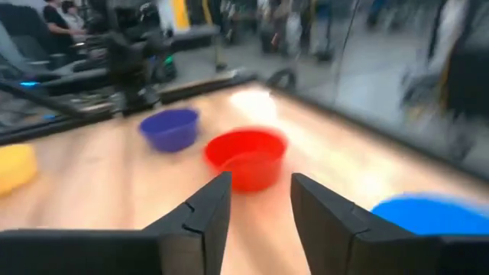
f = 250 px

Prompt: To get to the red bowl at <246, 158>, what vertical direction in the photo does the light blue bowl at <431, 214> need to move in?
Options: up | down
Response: up

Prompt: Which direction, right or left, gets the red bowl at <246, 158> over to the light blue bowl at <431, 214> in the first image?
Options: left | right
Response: right

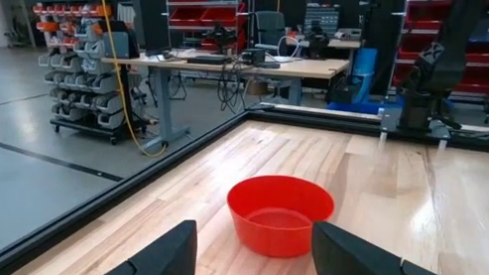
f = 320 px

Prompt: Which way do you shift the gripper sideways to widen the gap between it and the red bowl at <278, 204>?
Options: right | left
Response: left

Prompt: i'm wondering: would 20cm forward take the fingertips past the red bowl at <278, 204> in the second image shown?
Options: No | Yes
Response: No

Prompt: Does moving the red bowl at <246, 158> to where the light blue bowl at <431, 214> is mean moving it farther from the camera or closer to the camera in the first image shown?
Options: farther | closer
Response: closer

